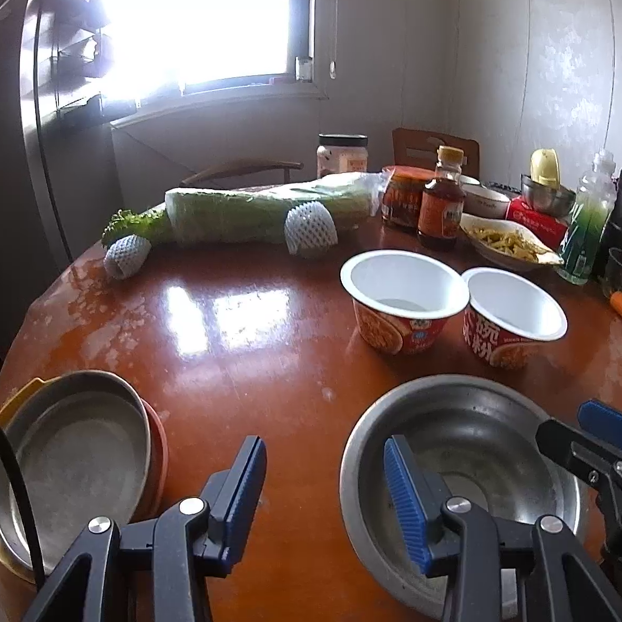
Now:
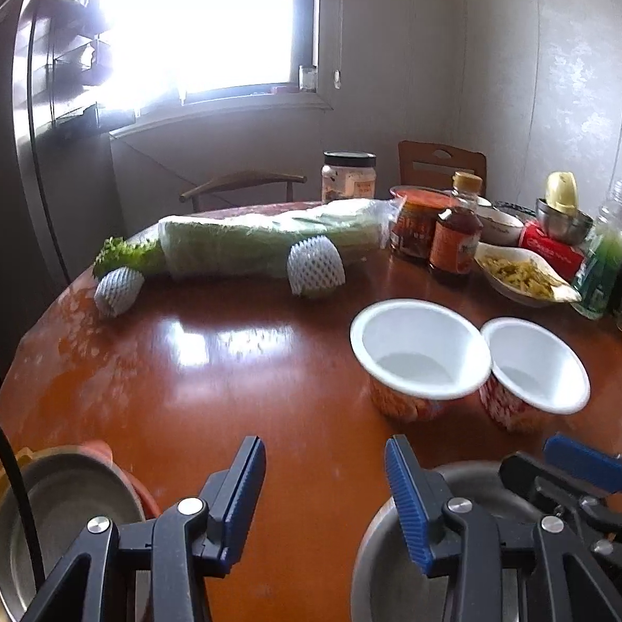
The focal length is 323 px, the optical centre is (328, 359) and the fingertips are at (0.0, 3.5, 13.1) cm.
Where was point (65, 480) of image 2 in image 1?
[75, 402]
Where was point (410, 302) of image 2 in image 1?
[396, 252]
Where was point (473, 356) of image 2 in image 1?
[454, 293]
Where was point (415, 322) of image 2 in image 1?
[400, 267]
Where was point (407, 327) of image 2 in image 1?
[393, 272]
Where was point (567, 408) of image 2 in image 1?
[544, 337]
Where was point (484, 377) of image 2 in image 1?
[464, 309]
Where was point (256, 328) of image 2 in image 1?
[255, 283]
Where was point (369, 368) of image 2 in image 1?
[356, 297]
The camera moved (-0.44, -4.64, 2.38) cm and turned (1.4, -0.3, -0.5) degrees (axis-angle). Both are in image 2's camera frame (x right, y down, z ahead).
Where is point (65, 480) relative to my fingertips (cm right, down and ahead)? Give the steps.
Same point in image 1: (75, 402)
Lens distortion: too large to triangulate
Estimated depth ≈ 15.1 cm
Right of the camera ≈ -17.6 cm
Down from the camera ≈ 8.0 cm
Offset = (right, down, depth) - fingertips = (-17.6, 8.0, 15.1) - (0.0, 3.5, 13.1) = (-17.6, 4.5, 2.0) cm
If I closed now, would that point be between the fingertips? no
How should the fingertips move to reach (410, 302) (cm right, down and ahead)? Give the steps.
Same point in image 1: (396, 252)
Lens distortion: too large to triangulate
Estimated depth ≈ 27.4 cm
Right of the camera ≈ 7.2 cm
Down from the camera ≈ -5.0 cm
Offset = (right, down, depth) - fingertips = (7.2, -5.0, 27.4) - (0.0, 3.5, 13.1) = (7.2, -8.5, 14.3) cm
If I closed now, would that point be between the fingertips? no
